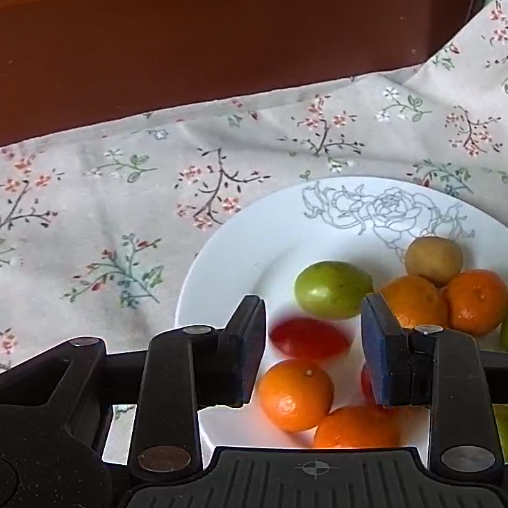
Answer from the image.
<question>Can the hand, opened 2 cm, get around the green fruit at column 329, row 290?</question>
<answer>no</answer>
<question>Work out how far the white plate is from the camera's viewpoint. Use cm. Leave out the unit.</question>
<answer>28.3</answer>
